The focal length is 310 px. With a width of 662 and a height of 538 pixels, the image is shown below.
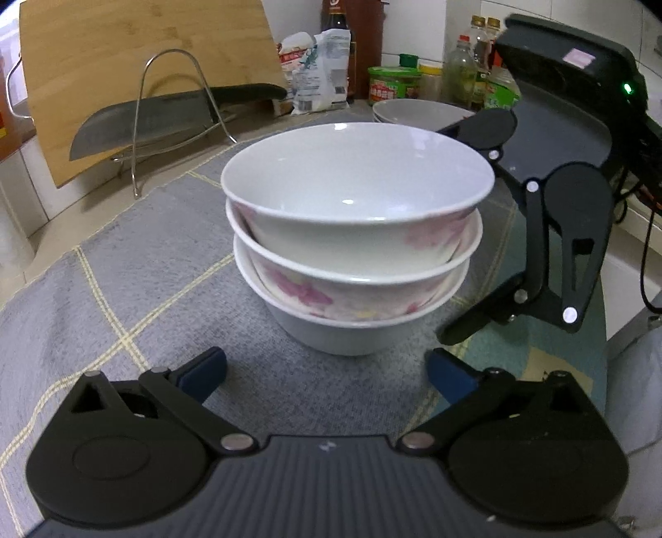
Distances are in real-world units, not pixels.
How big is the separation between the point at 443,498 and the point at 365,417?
0.10 meters

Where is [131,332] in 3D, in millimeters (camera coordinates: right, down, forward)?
(-121, 34, 159)

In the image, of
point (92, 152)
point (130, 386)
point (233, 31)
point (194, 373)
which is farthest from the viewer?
point (233, 31)

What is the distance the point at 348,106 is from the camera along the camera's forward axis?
0.50 m

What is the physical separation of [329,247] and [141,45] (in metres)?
0.36

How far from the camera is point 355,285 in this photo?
89 mm

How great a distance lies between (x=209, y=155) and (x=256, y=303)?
0.863 feet

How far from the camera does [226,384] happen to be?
0.463 feet

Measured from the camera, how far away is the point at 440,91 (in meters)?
0.50

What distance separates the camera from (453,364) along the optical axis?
115 mm

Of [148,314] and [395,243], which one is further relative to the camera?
[148,314]

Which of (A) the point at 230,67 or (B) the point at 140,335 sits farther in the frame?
(A) the point at 230,67

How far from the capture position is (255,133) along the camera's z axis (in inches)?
15.68

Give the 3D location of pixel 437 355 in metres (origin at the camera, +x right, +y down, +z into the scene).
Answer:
(0.049, 0.035, 0.130)

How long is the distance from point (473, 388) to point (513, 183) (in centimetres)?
12.0

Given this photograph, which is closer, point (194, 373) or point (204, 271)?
point (194, 373)

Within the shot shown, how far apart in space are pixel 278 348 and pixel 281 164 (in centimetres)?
9.5

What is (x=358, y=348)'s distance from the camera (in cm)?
14.0

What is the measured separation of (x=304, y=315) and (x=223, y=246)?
0.445 feet

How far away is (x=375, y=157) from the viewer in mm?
156

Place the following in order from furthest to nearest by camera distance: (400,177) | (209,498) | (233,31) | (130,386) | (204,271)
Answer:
(233,31) → (204,271) → (400,177) → (130,386) → (209,498)

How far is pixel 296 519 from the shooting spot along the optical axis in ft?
0.12

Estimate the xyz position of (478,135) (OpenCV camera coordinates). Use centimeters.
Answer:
(10.1, -9.6, 17.5)
